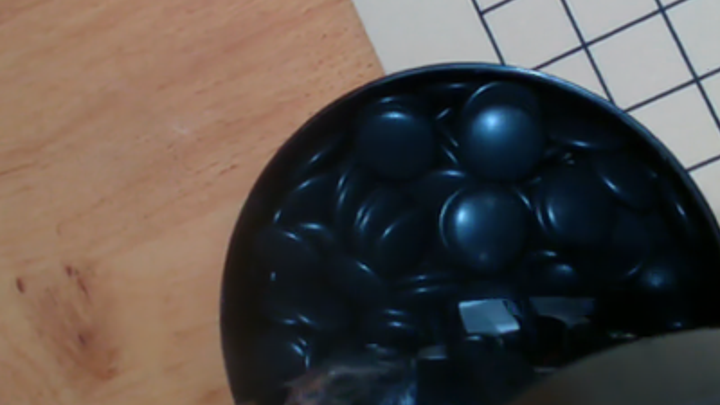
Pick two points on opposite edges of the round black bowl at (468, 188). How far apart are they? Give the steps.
Real span: about 11.9 cm
Edge pixels: (231, 246), (696, 192)
Span in the image = sqrt((696 - 231)^2 + (246 - 192)^2) = 468 px
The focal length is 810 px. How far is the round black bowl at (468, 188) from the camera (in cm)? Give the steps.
Distance from the camera = focal length * real span / span in the image = 810 * 11.9 / 468 = 20.6 cm
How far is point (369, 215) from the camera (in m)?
0.214
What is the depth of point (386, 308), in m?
0.217
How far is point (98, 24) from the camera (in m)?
0.278
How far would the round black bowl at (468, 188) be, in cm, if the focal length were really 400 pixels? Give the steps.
Distance from the camera = focal length * real span / span in the image = 400 * 11.9 / 468 = 10.2 cm
